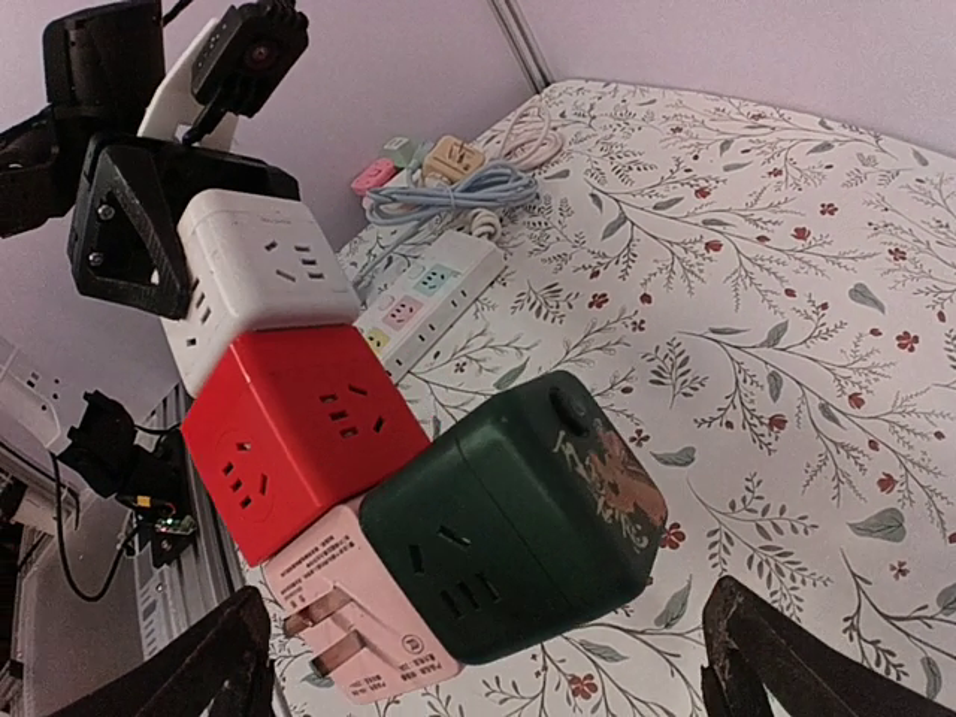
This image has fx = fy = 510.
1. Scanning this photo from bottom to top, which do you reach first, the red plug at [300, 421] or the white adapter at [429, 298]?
The red plug.
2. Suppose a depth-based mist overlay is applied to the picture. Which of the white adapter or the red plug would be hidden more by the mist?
The white adapter.
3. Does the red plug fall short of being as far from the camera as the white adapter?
Yes.
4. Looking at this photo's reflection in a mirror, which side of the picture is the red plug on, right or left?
Right.
